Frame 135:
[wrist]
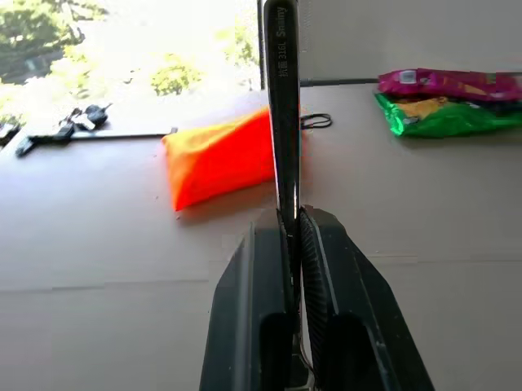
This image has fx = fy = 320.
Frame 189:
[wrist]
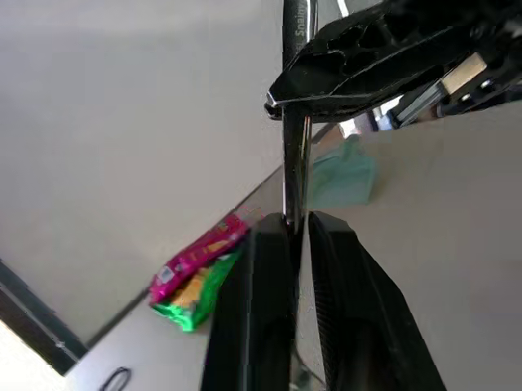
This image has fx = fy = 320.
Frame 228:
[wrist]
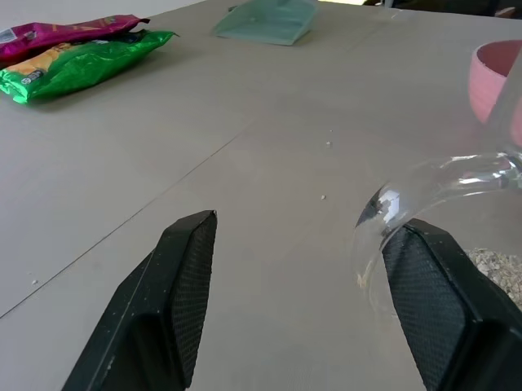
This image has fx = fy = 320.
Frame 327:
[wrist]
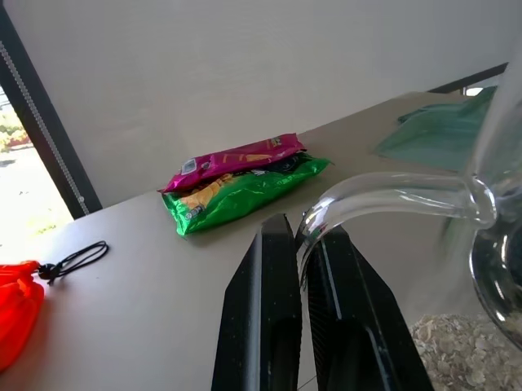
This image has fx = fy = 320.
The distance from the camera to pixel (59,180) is 0.599 metres.
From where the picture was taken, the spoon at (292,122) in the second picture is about 0.093 metres away.
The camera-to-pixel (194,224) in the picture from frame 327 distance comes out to 0.353 metres.
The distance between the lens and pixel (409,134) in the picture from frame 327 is 0.481 metres.
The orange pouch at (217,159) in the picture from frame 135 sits 0.353 metres from the camera.
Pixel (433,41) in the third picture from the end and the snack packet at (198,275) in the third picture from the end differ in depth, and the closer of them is pixel (433,41) in the third picture from the end.
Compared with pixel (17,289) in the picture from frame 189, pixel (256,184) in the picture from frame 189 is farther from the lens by 0.333 metres.
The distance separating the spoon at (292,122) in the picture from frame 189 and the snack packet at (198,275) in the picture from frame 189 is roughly 0.450 metres.
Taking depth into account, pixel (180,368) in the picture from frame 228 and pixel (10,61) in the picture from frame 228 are 0.426 metres apart.
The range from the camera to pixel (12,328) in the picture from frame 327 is 0.237 metres.
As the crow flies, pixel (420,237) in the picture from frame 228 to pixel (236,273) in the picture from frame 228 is 0.091 metres.
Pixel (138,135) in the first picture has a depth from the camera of 0.481 metres.
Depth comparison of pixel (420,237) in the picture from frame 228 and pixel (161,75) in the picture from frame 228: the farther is pixel (161,75) in the picture from frame 228.
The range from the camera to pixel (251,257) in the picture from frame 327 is 0.071 metres.
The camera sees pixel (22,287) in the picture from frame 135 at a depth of 0.290 metres.
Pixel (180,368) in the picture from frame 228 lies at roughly 0.066 metres from the camera.
